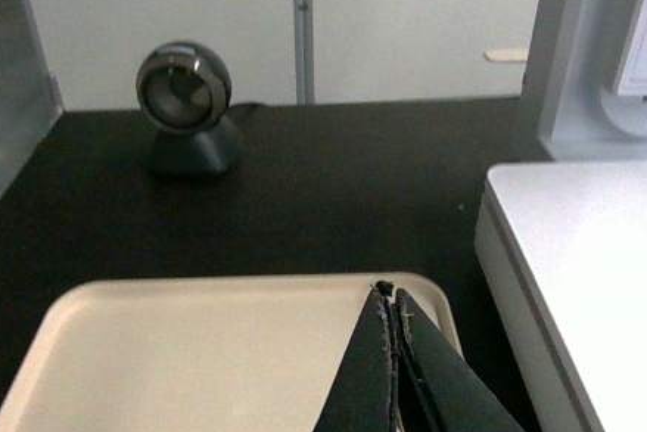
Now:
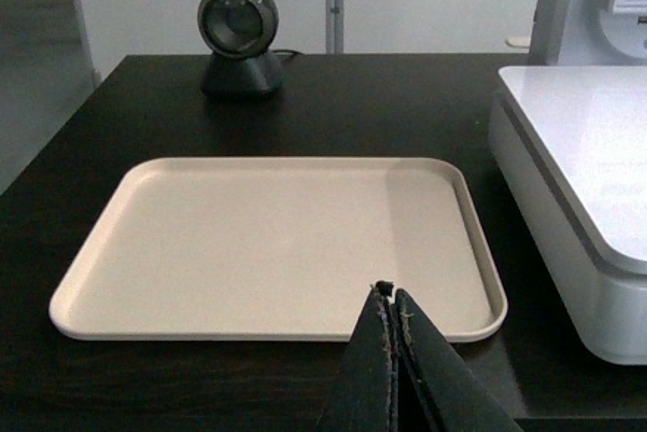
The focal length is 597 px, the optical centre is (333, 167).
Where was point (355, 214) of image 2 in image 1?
[323, 362]
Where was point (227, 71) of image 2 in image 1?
[175, 149]
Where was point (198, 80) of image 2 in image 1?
[143, 154]
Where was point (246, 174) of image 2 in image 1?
[195, 298]
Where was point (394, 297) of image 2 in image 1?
on the gripper
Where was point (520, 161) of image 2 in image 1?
[516, 305]
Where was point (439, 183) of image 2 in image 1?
hidden
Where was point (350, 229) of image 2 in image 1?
[316, 387]
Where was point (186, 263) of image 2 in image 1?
out of view
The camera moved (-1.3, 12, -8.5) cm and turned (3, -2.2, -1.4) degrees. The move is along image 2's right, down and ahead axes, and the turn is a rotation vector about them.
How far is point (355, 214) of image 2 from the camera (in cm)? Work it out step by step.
In image 1: (323, 362)
Lens distortion: small
With the camera's turn undone = (323, 362) rotated by (-3, 2.2, 1.4) degrees = (341, 397)
Disparity in y = 397 − 214 = 183 px
Pixels from centre = 397 − 167 = 230 px
Depth = (focal length × move down − pixels from centre × move ahead) ÷ disparity = (597 × 12 − 230 × (-8.5)) ÷ 183 = (7164 − (-1955)) ÷ 183 = 9119 ÷ 183 = 49.8 cm
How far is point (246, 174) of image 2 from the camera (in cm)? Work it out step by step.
In image 1: (195, 298)
Lens distortion: small
With the camera's turn undone = (195, 298) rotated by (-3, 2.2, 1.4) degrees = (214, 327)
Disparity in y = 327 − 174 = 153 px
Pixels from centre = 327 − 167 = 160 px
Depth = (focal length × move down − pixels from centre × move ahead) ÷ disparity = (597 × 12 − 160 × (-8.5)) ÷ 153 = (7164 − (-1360)) ÷ 153 = 8524 ÷ 153 = 55.7 cm
